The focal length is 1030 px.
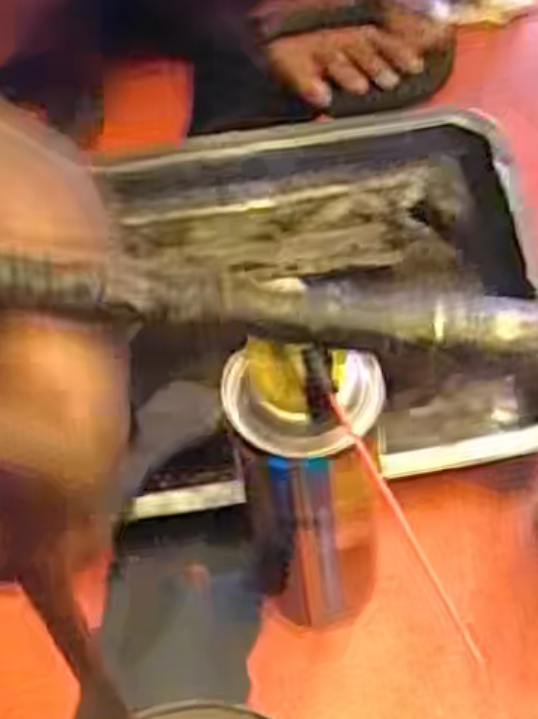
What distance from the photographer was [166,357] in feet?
2.02

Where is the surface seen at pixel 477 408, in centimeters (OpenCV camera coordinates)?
(12.5, 2.9, 61.2)

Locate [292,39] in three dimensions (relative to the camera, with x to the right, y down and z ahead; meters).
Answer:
(0.018, -0.222, 0.770)

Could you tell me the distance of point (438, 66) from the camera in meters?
0.79

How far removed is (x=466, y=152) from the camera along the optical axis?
27.01 inches

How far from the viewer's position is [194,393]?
60.9 centimetres

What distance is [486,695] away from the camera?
1.708ft

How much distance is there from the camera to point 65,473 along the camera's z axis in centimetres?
14.2

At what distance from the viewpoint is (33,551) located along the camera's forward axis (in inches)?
6.13

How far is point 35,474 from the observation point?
0.14 metres

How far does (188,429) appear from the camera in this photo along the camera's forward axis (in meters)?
0.60

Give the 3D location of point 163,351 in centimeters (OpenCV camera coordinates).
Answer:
(-6.1, -0.3, 61.6)
